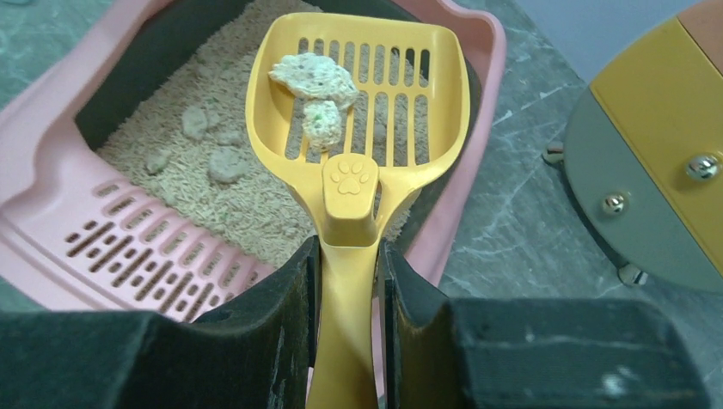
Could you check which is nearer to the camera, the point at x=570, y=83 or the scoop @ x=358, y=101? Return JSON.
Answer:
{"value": "scoop @ x=358, y=101"}
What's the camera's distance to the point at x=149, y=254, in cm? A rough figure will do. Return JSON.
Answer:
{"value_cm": 21}
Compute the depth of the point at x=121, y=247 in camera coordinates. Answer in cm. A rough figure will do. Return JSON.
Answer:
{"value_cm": 20}
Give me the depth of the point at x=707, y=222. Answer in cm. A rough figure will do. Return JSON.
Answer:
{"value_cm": 30}
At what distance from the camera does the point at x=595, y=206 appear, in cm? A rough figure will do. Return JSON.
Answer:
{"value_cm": 37}
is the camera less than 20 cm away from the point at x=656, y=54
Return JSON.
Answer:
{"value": false}
